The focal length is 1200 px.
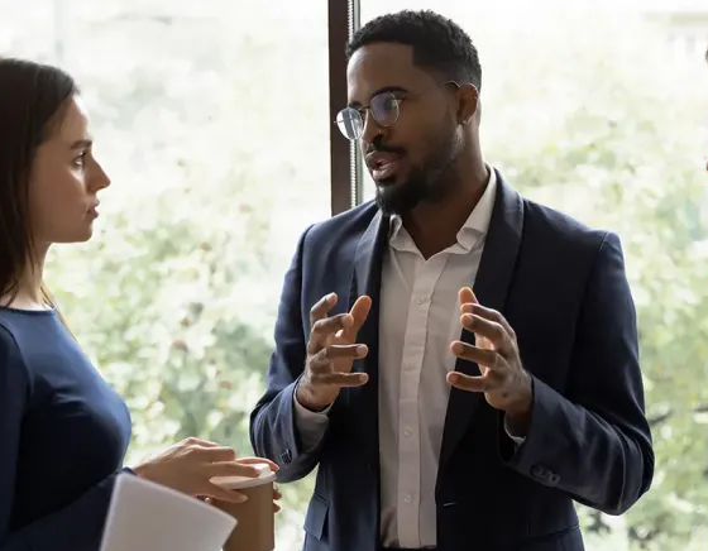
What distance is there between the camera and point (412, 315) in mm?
2188

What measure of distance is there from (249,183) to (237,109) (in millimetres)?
192

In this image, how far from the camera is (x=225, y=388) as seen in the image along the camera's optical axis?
3.12 meters

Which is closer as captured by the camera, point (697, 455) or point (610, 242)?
point (610, 242)

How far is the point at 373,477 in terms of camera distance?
212cm

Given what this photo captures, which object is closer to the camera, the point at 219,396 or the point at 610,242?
the point at 610,242

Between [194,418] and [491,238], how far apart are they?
4.06 feet

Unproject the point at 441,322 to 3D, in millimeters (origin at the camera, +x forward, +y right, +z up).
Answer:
(2180, 161, -87)

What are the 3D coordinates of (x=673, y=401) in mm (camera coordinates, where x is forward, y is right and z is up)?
(2854, 776, -305)

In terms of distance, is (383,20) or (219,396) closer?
(383,20)

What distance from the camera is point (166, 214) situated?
3.17 m

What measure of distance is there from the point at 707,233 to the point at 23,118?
1.63m

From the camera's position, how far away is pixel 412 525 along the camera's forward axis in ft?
6.90

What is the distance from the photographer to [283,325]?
92.8 inches

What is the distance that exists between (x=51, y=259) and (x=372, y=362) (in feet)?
4.40

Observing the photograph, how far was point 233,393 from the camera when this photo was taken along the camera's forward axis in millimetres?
3118

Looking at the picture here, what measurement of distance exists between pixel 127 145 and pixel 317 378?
1369 millimetres

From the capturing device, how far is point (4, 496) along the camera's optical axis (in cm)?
176

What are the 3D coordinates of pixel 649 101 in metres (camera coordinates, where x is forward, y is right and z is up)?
(2.87, 0.71, 0.42)

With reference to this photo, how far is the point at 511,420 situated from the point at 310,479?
1126 mm

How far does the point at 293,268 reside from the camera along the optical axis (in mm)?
2398
